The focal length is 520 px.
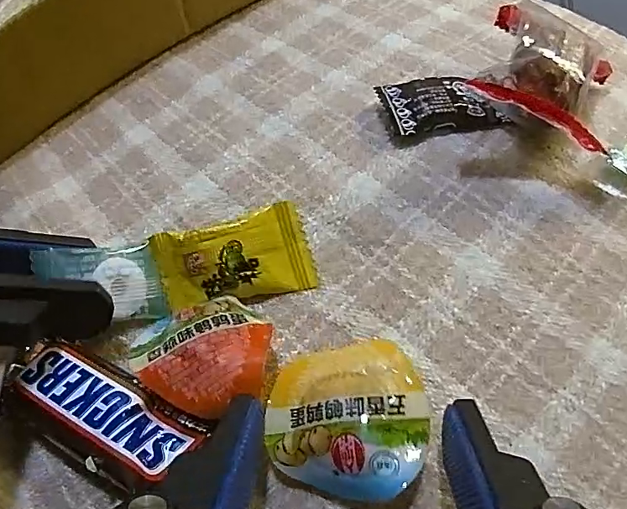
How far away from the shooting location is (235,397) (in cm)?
11.6

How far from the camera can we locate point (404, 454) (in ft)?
0.36

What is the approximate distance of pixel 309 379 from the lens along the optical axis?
0.12 meters

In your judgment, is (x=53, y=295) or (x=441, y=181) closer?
(x=53, y=295)

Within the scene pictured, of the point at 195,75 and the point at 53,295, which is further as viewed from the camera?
the point at 195,75

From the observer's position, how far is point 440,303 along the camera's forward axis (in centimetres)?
15.1

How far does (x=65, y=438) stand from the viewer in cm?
12.4

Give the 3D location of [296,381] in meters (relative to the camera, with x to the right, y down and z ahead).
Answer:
(-0.004, 0.032, 0.127)

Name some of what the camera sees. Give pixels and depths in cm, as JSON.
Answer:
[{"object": "yellow sachet", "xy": [239, 262], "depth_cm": 15.6}, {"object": "yellow-topped cup", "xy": [348, 430], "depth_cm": 11.4}, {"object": "pale blue sweet", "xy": [121, 273], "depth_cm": 15.0}]

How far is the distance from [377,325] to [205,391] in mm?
54

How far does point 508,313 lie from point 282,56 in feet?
0.52

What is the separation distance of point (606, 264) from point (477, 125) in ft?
0.24

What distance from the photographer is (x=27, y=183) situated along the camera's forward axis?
0.21 metres

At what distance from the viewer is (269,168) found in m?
0.19

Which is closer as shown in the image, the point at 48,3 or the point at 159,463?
the point at 159,463

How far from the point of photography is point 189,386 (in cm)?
12.5

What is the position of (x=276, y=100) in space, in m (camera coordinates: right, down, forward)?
(-0.016, -0.066, 0.214)

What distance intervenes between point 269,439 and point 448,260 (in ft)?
0.26
